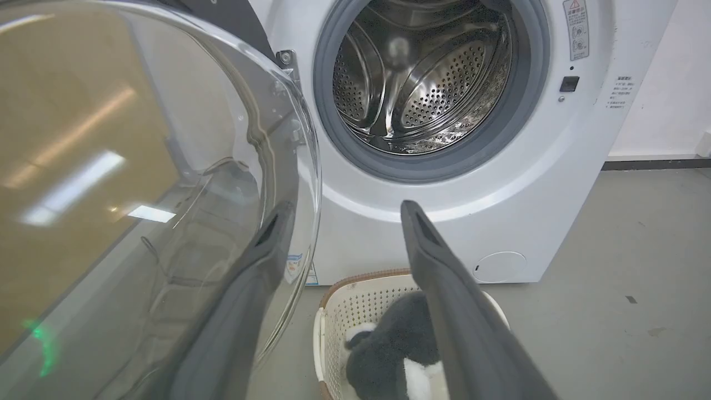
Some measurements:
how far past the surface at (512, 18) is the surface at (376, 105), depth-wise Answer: 43.5 centimetres
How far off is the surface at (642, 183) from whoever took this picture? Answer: 93.6 centimetres
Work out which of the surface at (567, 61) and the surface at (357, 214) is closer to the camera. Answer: The surface at (567, 61)
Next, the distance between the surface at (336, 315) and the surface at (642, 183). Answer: 119.4 centimetres
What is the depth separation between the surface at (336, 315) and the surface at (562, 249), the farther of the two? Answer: 19.4 centimetres
